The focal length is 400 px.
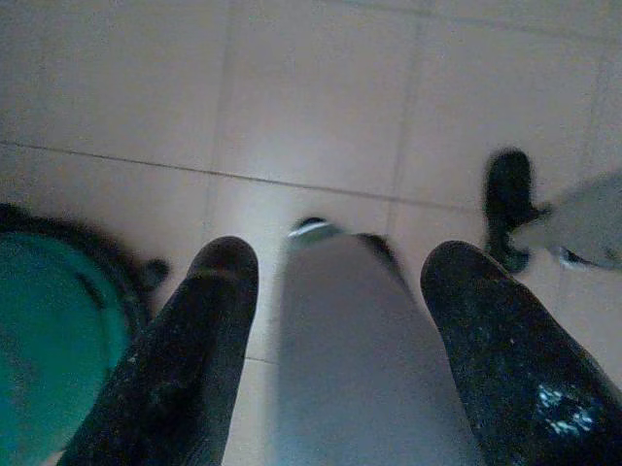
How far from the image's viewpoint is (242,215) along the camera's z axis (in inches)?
24.14

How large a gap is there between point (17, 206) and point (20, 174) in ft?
0.17

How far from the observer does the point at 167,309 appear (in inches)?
2.75

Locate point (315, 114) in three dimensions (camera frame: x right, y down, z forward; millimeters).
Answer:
(2, -184, 597)

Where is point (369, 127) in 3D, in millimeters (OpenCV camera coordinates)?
(85, -163, 596)

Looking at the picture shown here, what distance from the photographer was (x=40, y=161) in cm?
61.5

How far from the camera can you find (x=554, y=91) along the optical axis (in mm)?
583

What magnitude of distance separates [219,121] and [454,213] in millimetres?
390

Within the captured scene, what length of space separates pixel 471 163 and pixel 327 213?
234mm

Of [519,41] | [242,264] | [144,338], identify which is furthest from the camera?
[519,41]

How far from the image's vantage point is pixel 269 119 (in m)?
0.60

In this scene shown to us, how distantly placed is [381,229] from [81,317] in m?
0.42

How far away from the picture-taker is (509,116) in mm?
589

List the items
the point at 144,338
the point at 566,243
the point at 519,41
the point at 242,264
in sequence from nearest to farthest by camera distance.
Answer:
the point at 144,338 < the point at 242,264 < the point at 566,243 < the point at 519,41

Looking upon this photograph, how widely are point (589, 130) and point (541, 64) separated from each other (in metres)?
0.12

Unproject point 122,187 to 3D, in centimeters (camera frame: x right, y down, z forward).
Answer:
(-30.1, -7.4, 61.6)

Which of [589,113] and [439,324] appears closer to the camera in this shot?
[439,324]

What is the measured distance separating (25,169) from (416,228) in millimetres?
622

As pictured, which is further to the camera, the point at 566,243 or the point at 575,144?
the point at 575,144

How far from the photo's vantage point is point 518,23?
1.887ft

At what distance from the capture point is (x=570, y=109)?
1.918ft

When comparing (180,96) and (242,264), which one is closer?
(242,264)

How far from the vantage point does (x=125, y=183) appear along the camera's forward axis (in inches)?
24.22
